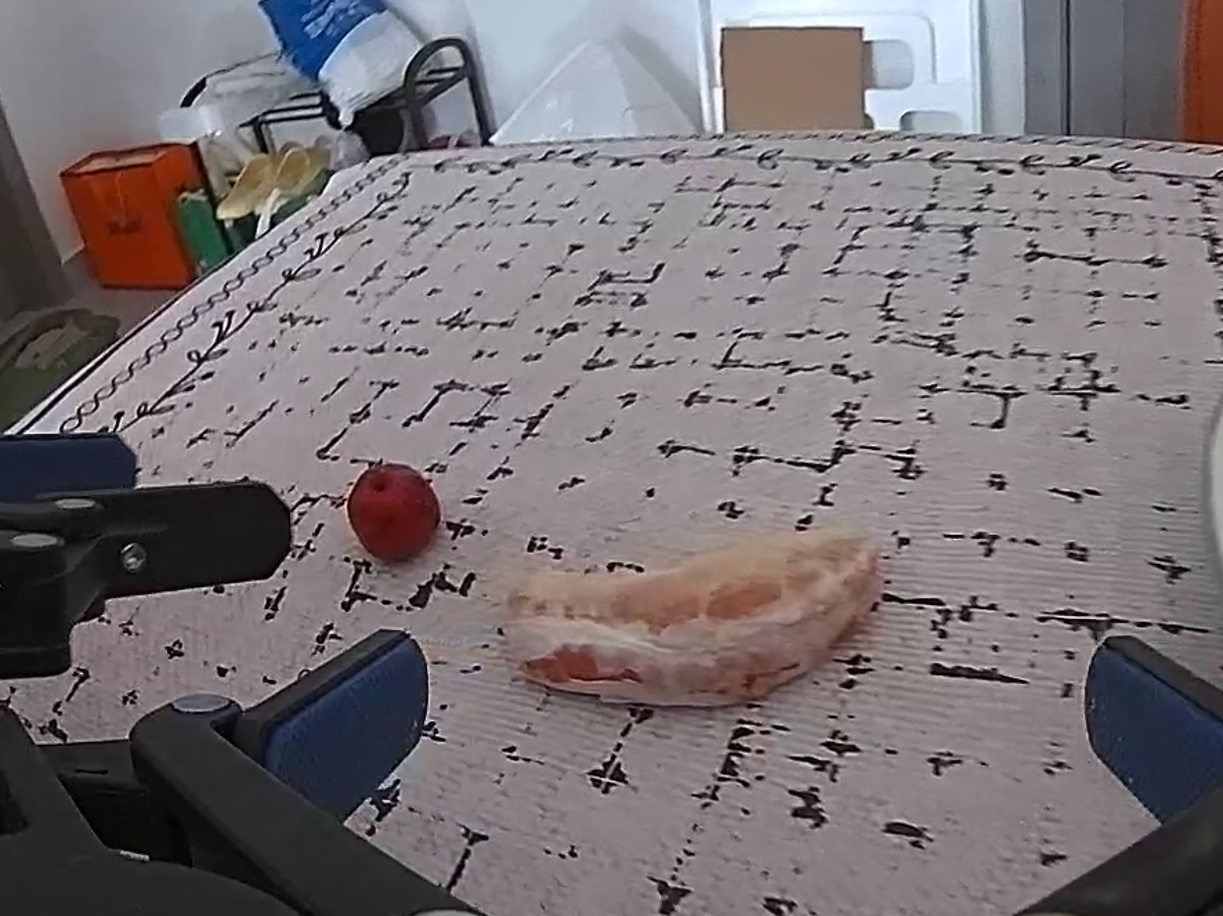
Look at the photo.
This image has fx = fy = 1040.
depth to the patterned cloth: 330mm
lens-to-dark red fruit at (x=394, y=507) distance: 247mm
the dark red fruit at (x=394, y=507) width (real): 24mm
